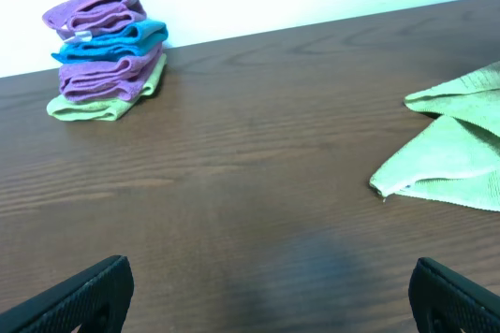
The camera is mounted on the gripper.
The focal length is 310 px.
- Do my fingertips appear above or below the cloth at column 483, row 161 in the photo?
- The fingertips appear below the cloth at column 483, row 161 in the photo.
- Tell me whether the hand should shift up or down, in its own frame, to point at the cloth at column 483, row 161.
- To aim directly at the cloth at column 483, row 161, the end effector must shift, in its own frame, down.
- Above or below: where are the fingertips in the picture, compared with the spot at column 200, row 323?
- The fingertips appear above the spot at column 200, row 323 in the picture.
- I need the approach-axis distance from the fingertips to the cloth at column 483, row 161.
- The forward distance from the fingertips along the approach axis to the cloth at column 483, row 161 is 0.200 metres.
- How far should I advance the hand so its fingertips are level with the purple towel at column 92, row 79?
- The gripper's remaining advance to be level with the purple towel at column 92, row 79 is 0.336 metres.
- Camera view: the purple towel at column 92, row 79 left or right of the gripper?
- To center on the purple towel at column 92, row 79, the arm must translate left.
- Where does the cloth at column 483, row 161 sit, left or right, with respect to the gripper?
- In this image, the cloth at column 483, row 161 sits on the gripper's right.
